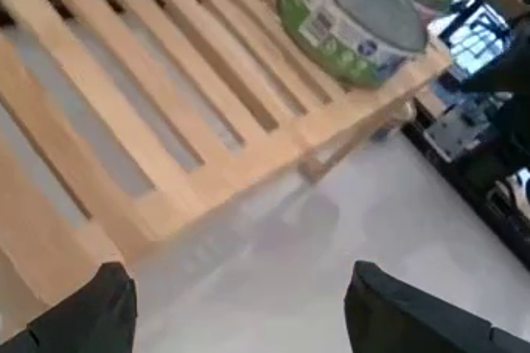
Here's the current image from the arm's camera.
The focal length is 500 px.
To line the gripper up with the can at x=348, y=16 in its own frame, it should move 0.07 metres to the right and 0.06 metres up.
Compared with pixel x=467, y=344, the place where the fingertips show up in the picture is higher.
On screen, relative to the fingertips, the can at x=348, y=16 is higher.
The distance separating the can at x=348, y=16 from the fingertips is 0.19 metres.
